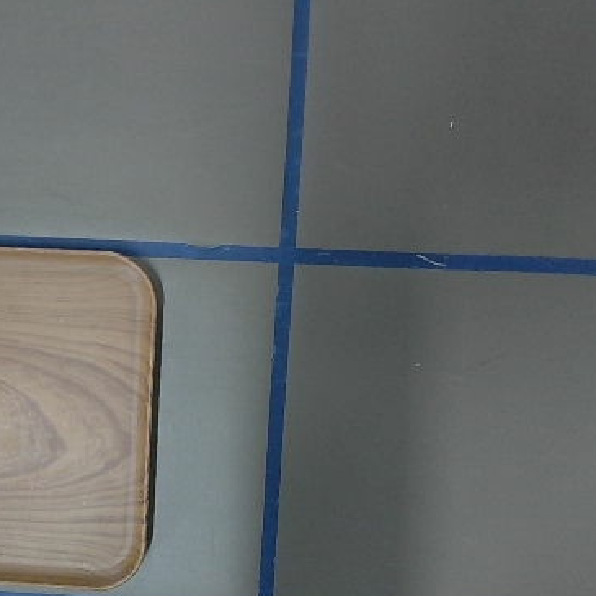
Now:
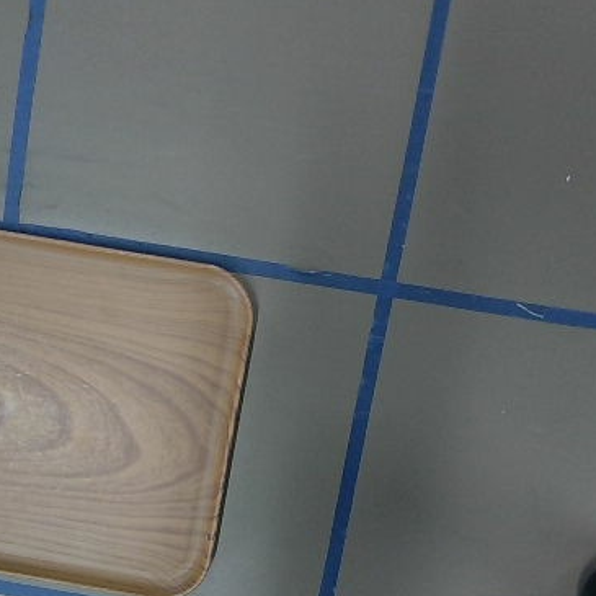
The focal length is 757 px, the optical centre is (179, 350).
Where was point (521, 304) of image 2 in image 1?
[422, 255]
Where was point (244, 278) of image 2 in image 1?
[144, 261]
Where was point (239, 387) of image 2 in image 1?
[152, 369]
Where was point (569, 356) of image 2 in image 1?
[476, 301]
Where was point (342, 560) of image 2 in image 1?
[278, 530]
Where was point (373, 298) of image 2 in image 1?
[274, 265]
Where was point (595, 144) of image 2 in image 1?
[474, 87]
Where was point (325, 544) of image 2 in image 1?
[259, 516]
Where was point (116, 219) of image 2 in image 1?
[12, 218]
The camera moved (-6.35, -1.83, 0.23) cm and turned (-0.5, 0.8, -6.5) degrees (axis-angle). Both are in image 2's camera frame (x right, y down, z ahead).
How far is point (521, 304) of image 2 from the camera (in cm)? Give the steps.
Match in image 1: (422, 255)
Lens distortion: small
Without the rotation = (422, 255) rotated by (0.5, -0.8, 6.5) degrees = (420, 276)
Shift in x = 420 - 521 = -101 px
Pixels from centre = 420 - 179 = 241 px
Depth = (focal length · move right - pixels from centre · move ahead) / shift = (757 · (-6.35) - 241 · 0.23) / (-101) = (-4806.95 - 55.43) / (-101) = -4862.38 / (-101) = 48.1 cm
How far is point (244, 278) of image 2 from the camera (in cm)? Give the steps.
Match in image 1: (144, 261)
Lens distortion: small
Without the rotation = (144, 261) rotated by (0.5, -0.8, 6.5) degrees = (144, 250)
Shift in x = 144 - 244 = -100 px
Pixels from centre = 144 - 179 = -35 px
Depth = (focal length · move right - pixels from centre · move ahead) / shift = (757 · (-6.35) - (-35) · 0.23) / (-100) = (-4806.95 - (-8.05)) / (-100) = -4798.9 / (-100) = 48.0 cm
